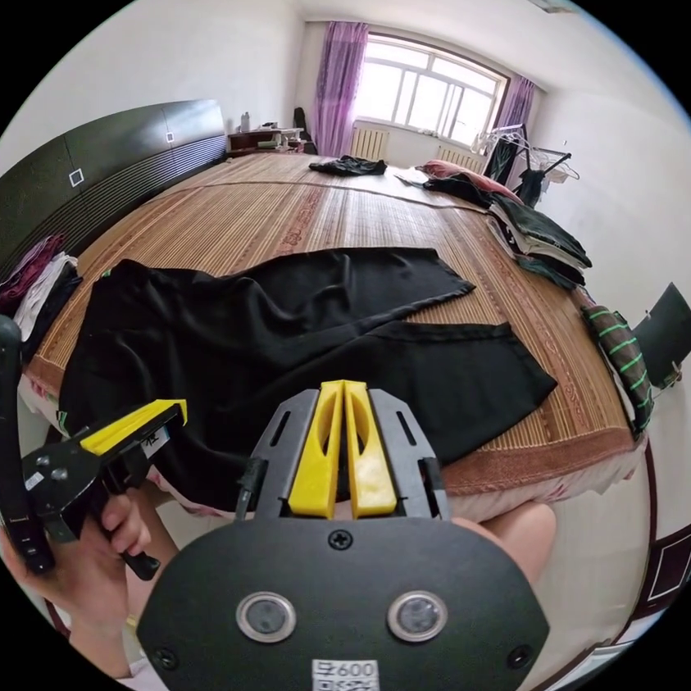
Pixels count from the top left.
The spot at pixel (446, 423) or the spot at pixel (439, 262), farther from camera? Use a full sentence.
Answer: Comparing how far the spot at pixel (446, 423) and the spot at pixel (439, 262) are from the camera, the farther is the spot at pixel (439, 262).
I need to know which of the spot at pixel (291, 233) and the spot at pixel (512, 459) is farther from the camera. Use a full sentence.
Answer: Depth comparison of the spot at pixel (291, 233) and the spot at pixel (512, 459): the farther is the spot at pixel (291, 233).
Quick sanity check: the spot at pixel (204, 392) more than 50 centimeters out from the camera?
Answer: no
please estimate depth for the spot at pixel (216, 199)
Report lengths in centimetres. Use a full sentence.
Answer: From where the picture was taken, the spot at pixel (216, 199) is about 67.6 centimeters away.
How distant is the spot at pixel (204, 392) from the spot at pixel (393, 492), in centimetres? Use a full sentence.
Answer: The 3D distance between the spot at pixel (393, 492) and the spot at pixel (204, 392) comes to 28.2 centimeters.
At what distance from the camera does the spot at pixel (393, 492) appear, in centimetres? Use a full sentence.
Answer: The spot at pixel (393, 492) appears at a camera distance of 5.9 centimeters.
